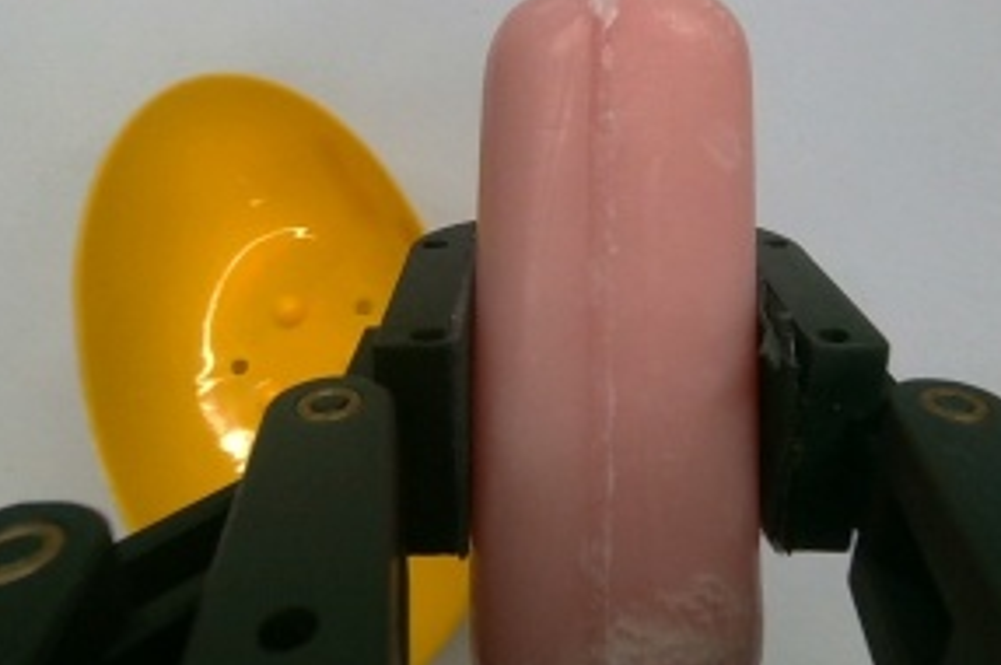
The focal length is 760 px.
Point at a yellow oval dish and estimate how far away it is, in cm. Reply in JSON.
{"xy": [236, 306], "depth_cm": 17.6}
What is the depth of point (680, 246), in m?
0.08
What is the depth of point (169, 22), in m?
0.22
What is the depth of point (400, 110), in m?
0.22
